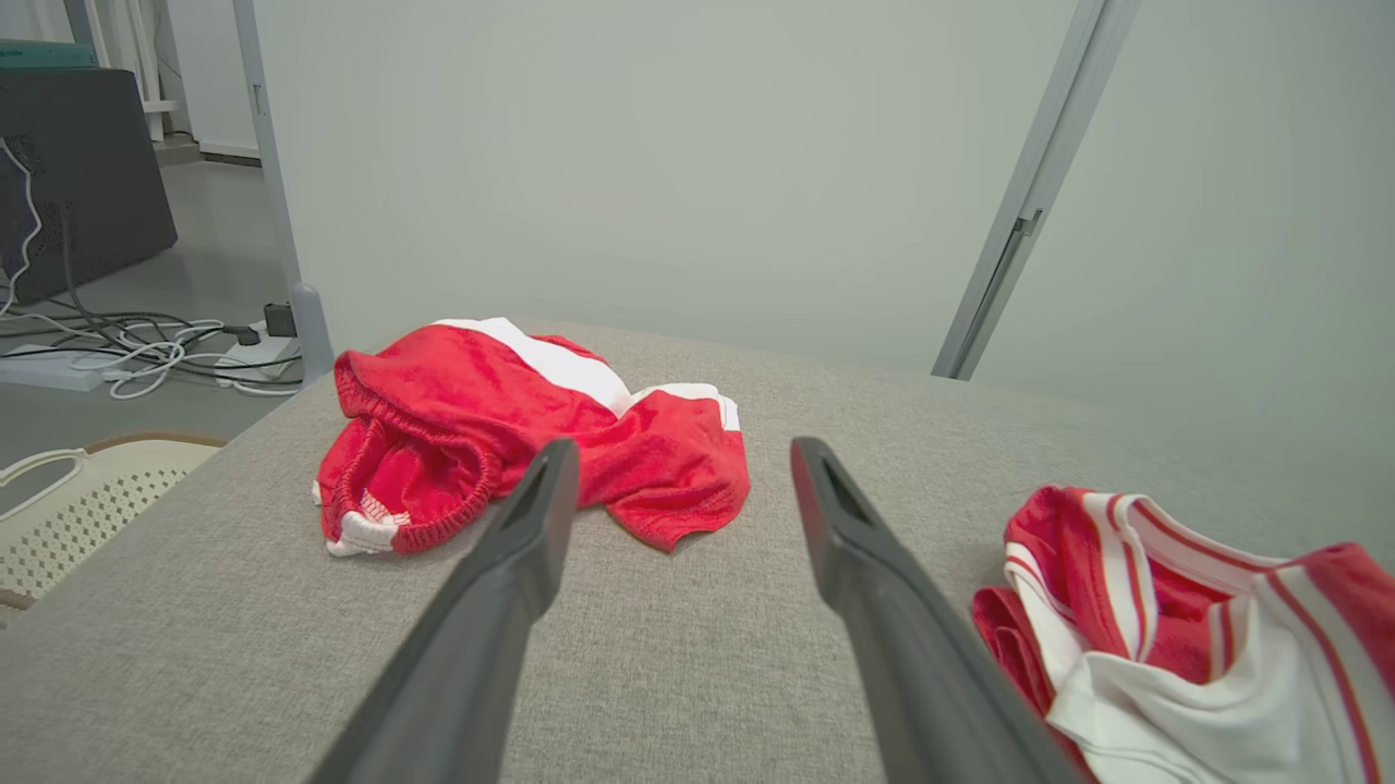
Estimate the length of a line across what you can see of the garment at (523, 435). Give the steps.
Physical size ~ 21.6 cm
Edges: (340, 437), (741, 433)
Size in pixels = sqrt((741 - 340)**2 + (437 - 433)**2) = 401 px
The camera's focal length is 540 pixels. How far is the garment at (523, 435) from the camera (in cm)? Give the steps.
Depth = focal length * physical size / size in pixels = 540 * 21.6 / 401 = 29.1 cm
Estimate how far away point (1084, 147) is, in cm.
66.3
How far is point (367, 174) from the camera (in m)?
0.723
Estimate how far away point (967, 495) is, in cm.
31.6
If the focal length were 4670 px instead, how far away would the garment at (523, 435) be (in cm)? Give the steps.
Depth = focal length * physical size / size in pixels = 4670 * 21.6 / 401 = 251.6 cm
